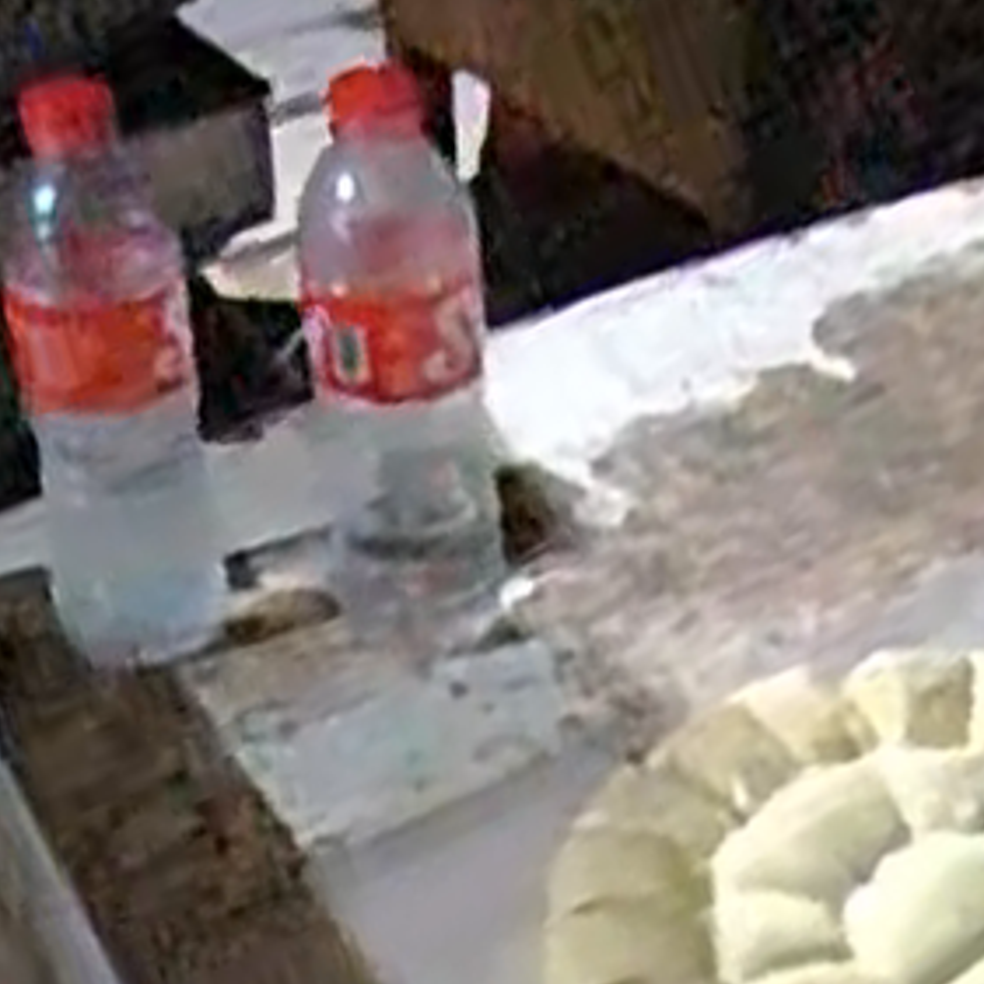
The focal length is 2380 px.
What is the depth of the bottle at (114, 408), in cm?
89.2
